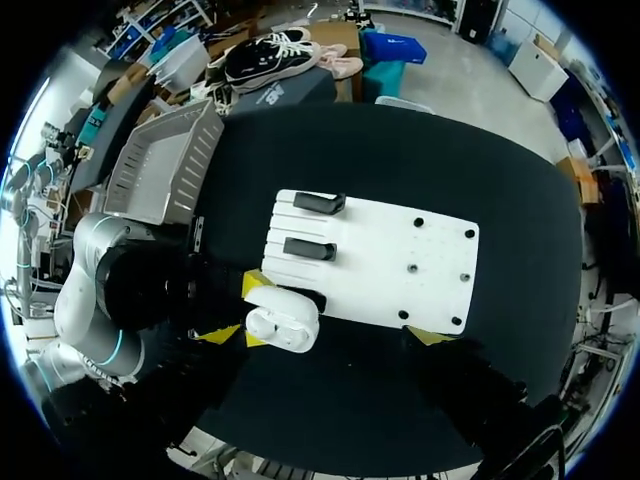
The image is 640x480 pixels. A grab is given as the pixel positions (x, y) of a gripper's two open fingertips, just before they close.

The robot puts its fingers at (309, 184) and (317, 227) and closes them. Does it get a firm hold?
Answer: Yes

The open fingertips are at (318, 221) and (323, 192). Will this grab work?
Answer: Yes

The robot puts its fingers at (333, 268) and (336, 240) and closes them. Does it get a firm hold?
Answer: Yes

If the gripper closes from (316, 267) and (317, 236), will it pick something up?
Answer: Yes

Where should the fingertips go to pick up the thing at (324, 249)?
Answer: [[309, 266], [316, 234]]

